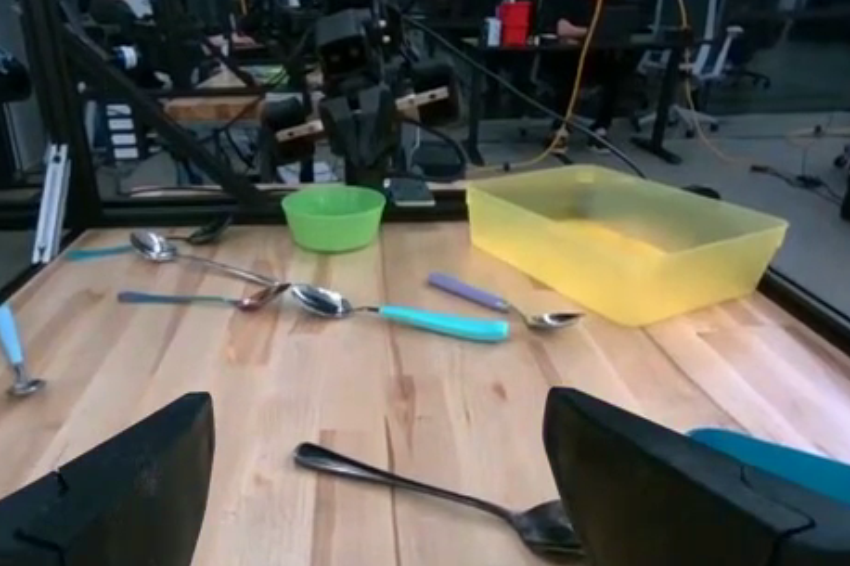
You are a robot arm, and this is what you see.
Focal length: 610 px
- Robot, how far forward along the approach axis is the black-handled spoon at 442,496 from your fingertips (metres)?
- That'd be 0.191 metres.
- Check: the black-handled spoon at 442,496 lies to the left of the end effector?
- No.
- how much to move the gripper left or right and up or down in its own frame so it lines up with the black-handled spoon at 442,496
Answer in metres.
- Move 0.049 metres to the right and 0.156 metres down.
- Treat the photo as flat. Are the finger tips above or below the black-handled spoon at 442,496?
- In the photo, the finger tips are above the black-handled spoon at 442,496.
